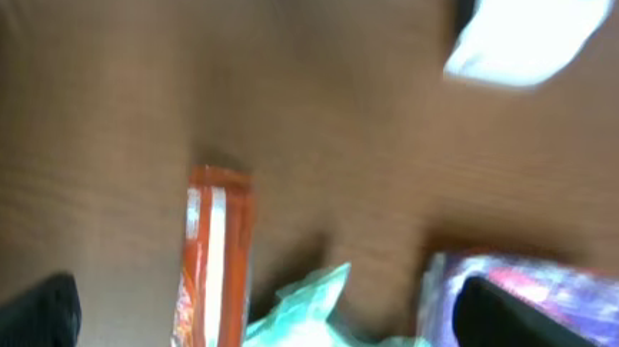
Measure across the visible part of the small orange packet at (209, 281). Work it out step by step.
True size ~ 4.2 cm
Opposite edges: (182, 278), (247, 286)
Size in the image = sqrt((247 - 182)**2 + (286 - 278)**2) = 65 px
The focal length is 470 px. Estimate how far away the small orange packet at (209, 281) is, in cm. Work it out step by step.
Distance = focal length * true size / size in the image = 470 * 4.2 / 65 = 30.4 cm
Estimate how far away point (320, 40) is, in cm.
38.2
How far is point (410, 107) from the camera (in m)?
0.38
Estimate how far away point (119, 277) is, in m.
0.31
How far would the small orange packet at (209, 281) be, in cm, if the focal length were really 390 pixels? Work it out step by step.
Distance = focal length * true size / size in the image = 390 * 4.2 / 65 = 25.2 cm
